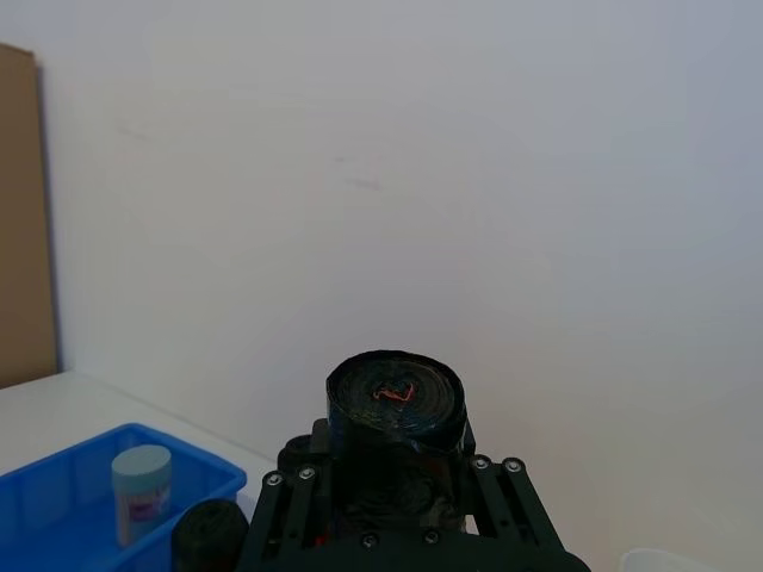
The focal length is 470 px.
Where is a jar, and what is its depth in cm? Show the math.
Pixel: (141, 489)
Endpoints: (115, 495), (169, 495)
Size in the image = 169 - 115 = 54 px
Real size ≈ 4.5 cm
Distance = focal length · real size / size in the image = 470 · 4.5 / 54 = 39.2 cm
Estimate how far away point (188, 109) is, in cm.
55.5
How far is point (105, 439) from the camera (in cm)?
48.1
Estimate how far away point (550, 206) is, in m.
0.373
